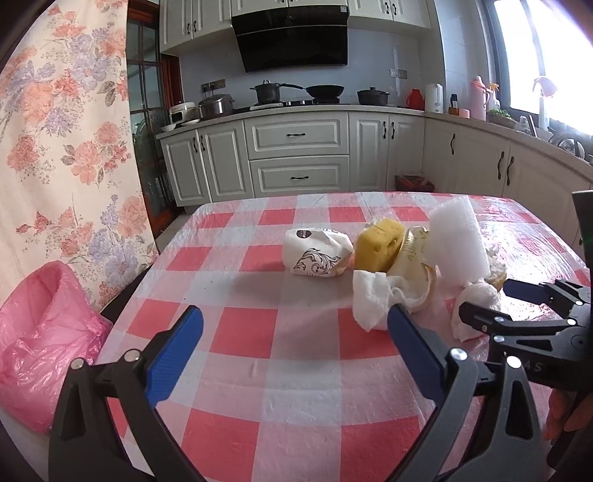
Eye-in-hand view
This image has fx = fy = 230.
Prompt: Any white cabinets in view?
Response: yes

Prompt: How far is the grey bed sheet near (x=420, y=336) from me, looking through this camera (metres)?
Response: not in frame

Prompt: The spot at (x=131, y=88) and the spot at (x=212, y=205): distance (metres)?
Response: 1.90

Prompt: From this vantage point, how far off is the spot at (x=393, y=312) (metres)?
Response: 0.10

